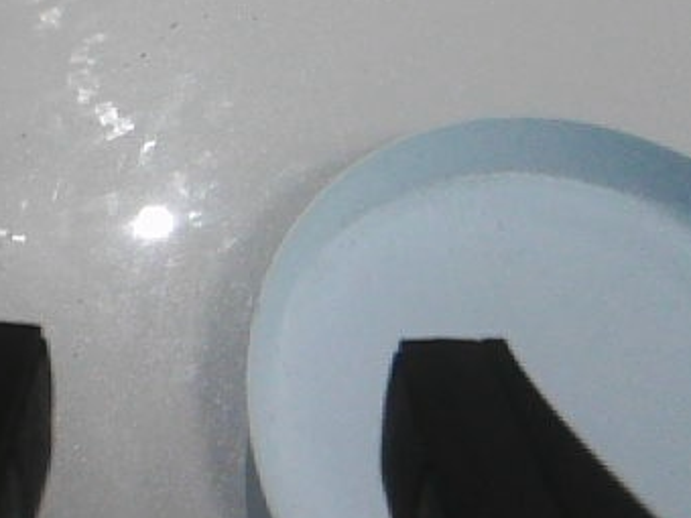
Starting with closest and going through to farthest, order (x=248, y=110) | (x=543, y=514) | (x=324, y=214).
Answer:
(x=543, y=514) < (x=324, y=214) < (x=248, y=110)

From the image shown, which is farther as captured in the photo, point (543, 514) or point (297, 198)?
point (297, 198)

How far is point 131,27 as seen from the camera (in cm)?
35.7

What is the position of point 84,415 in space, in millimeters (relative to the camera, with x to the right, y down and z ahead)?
(-75, 45, 286)

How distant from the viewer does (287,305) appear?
311 millimetres

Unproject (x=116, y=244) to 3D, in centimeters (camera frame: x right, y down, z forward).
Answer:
(-7.3, -0.4, 31.3)

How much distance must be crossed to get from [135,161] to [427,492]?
0.252 m

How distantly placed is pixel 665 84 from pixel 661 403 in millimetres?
125

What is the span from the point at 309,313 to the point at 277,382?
2.5 centimetres

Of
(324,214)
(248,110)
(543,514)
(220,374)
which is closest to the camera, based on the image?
(543,514)

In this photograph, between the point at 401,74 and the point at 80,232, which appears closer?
the point at 80,232

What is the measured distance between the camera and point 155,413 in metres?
0.289

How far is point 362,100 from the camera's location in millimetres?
354

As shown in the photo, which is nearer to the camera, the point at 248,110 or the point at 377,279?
the point at 377,279

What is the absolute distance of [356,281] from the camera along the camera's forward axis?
31.9 cm

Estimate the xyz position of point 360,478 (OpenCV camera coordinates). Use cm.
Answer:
(0.4, 6.0, 28.5)

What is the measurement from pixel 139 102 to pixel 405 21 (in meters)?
0.106

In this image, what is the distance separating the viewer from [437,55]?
1.207 ft

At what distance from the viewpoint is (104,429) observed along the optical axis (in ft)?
0.935

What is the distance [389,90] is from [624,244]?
94 mm

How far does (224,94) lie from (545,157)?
0.112 metres

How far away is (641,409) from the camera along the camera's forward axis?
1.020 ft

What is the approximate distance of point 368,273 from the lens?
0.321m
